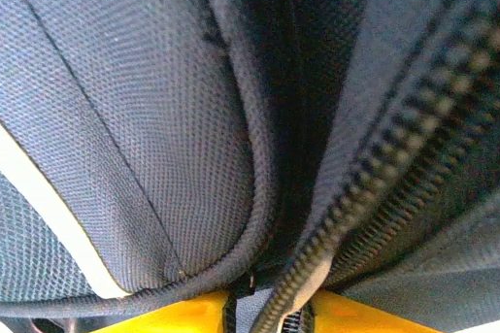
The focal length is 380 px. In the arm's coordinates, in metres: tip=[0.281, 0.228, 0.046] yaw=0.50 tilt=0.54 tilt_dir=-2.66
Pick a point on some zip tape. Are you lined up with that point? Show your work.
Zip tape: pixel (342, 220)
Going straight down, the gripper lands at: (267, 308)
Gap right in the picture ~ 0.018 m
Gap up in the picture ~ 0.036 m
Picture right, in the arm's axes = (cos(yaw), sin(yaw)) = (cos(0.50), sin(0.50)) = (0.878, 0.479)
Picture up, in the arm's axes = (-sin(yaw), cos(yaw)) = (-0.479, 0.878)
Move = gap right * picture right + gap up * picture up = 0.018 * (0.878, 0.479) + 0.036 * (-0.479, 0.878) = (-0.001, 0.040) m
Goal = tip + move = (0.281, 0.228) + (-0.001, 0.040) = (0.280, 0.268) m
Distance to move = sqrt((-0.001)**2 + 0.040**2) = 0.040 m
Lined up (within 0.02 m)? 0.040 >= 0.02, so no
